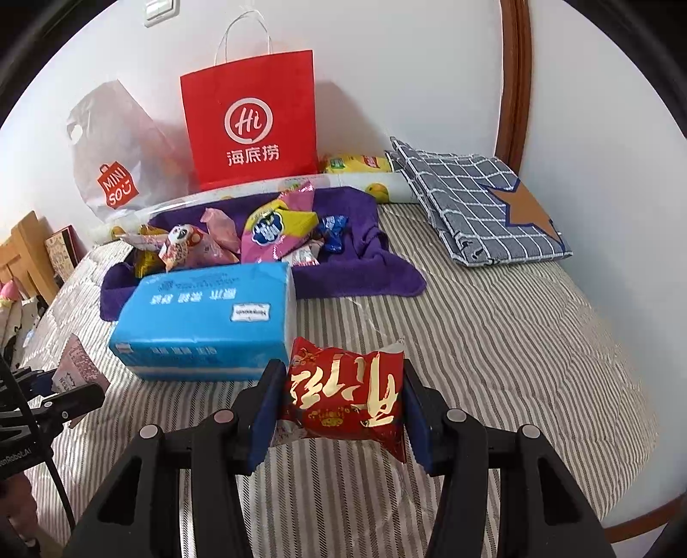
Please tell me whether the red snack packet at pixel (346, 397) or the blue tissue pack at pixel (206, 322) is farther from the camera.
A: the red snack packet
B: the blue tissue pack
B

If you stretched a string from the surface at (189, 287) straight to the blue tissue pack at pixel (206, 322), how long would it be?
A: 2.4 centimeters
B: 8.1 centimeters
C: 1.3 centimeters
D: 4.4 centimeters
D

What distance separates the purple towel at pixel (361, 275) from the camera?
A: 61.2 centimeters
B: 24.9 centimeters
C: 15.9 centimeters
D: 39.0 centimeters
B

